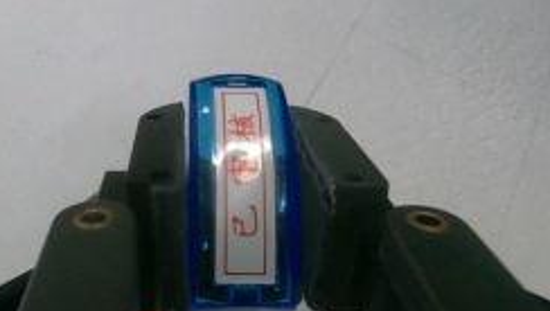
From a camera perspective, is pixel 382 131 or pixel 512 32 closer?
pixel 382 131

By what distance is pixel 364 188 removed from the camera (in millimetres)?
84

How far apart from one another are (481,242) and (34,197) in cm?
14.5

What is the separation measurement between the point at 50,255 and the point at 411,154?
0.173 metres

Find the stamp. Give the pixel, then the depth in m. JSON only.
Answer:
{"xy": [244, 203], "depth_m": 0.089}

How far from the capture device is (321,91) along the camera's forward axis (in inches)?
8.64

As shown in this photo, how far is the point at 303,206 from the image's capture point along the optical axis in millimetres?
95

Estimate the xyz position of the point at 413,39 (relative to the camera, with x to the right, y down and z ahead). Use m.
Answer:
(0.064, -0.054, 0.248)

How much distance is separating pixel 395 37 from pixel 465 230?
7.08 inches

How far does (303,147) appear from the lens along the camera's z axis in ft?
0.323

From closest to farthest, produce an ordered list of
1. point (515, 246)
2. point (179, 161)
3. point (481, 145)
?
1. point (179, 161)
2. point (515, 246)
3. point (481, 145)

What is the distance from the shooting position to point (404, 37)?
0.248 m

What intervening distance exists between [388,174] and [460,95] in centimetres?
5.9

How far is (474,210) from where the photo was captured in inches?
8.17

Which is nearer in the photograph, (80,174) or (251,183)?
(251,183)

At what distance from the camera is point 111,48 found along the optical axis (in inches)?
8.05

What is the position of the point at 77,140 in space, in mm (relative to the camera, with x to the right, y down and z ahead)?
(-76, -6, 180)

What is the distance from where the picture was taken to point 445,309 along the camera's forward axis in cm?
6.4
